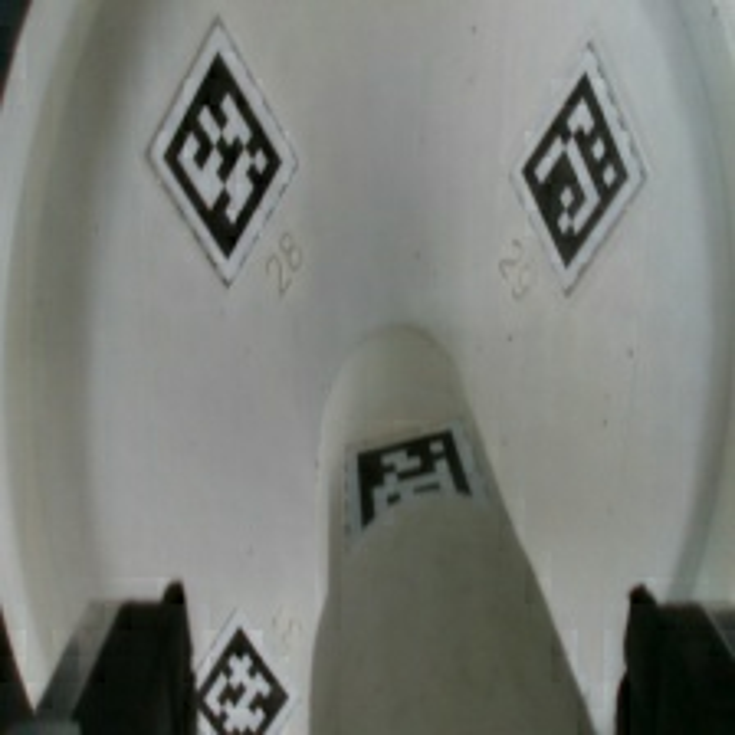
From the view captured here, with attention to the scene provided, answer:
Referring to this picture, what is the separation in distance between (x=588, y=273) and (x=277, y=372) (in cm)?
8.3

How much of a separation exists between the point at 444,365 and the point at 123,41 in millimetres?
87

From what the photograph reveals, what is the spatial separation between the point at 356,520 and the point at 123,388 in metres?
0.074

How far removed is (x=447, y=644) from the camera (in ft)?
0.213

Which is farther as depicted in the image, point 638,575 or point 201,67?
point 638,575

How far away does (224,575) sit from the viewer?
0.143 metres

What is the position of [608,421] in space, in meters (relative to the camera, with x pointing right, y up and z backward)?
(0.065, -0.009, -0.144)

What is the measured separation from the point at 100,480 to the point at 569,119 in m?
0.131

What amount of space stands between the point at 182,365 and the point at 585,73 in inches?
4.26

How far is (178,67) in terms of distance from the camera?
12.0 centimetres

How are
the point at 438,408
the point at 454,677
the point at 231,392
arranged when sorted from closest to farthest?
1. the point at 454,677
2. the point at 438,408
3. the point at 231,392

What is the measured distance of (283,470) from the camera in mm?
139

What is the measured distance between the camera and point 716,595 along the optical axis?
0.491ft

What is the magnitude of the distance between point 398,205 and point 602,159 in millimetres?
52

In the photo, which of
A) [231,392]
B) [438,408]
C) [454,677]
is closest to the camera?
[454,677]

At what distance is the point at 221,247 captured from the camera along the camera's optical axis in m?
0.128

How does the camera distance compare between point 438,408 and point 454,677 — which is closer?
point 454,677

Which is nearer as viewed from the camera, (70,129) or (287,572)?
(70,129)

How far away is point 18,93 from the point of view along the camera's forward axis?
0.109 meters

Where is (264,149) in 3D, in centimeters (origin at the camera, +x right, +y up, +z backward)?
(-2.6, 2.9, -12.5)

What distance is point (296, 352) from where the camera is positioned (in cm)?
13.4

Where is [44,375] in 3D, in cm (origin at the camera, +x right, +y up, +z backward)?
(-8.3, -0.2, -13.1)

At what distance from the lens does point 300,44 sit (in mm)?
121
